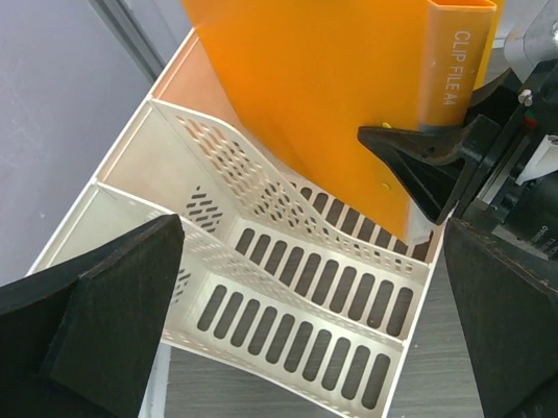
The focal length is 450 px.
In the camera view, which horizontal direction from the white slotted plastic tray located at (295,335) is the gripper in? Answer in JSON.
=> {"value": "right"}
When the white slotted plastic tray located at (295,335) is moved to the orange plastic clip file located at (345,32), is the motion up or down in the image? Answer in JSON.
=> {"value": "up"}
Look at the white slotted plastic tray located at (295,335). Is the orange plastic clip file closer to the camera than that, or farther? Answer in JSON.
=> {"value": "closer"}
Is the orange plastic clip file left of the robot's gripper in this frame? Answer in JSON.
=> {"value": false}
